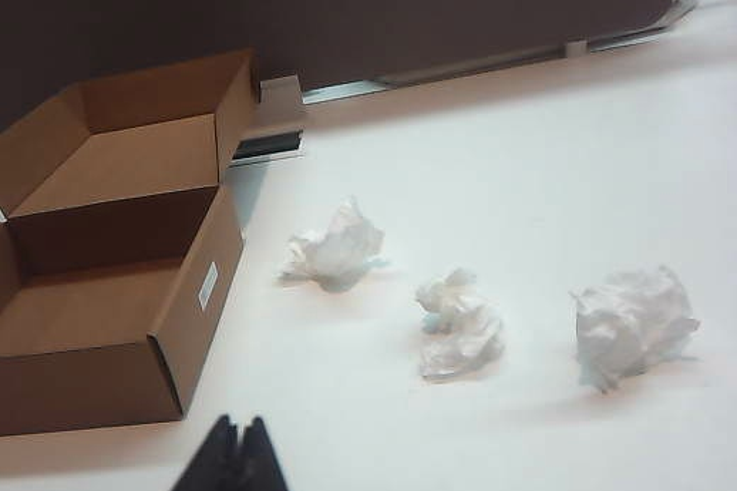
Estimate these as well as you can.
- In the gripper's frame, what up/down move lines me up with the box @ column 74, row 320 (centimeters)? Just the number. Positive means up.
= -26.3
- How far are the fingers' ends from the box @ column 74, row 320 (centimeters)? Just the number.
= 43.9
